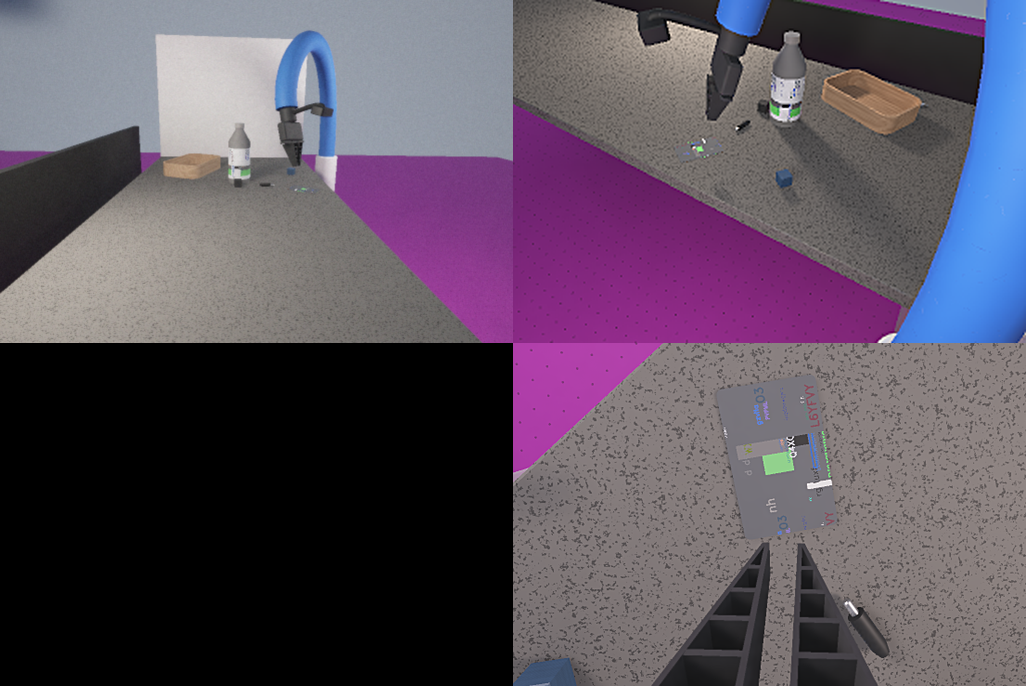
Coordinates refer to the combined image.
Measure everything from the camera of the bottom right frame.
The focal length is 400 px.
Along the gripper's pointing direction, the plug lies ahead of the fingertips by 1.4 inches.
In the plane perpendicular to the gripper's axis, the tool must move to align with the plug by 1.8 inches right and 3.3 inches down.
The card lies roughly 2.9 inches from the fingertips.
